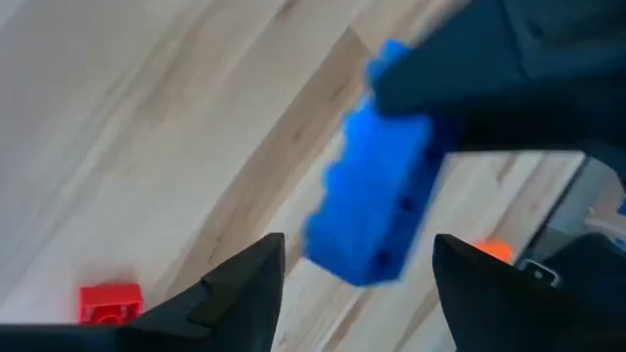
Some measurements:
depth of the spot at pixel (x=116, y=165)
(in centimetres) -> 21.7 centimetres
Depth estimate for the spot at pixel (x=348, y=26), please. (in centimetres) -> 26.5 centimetres
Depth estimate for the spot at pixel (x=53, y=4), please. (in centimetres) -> 18.3 centimetres
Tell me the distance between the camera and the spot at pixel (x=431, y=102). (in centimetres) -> 11.6 centimetres
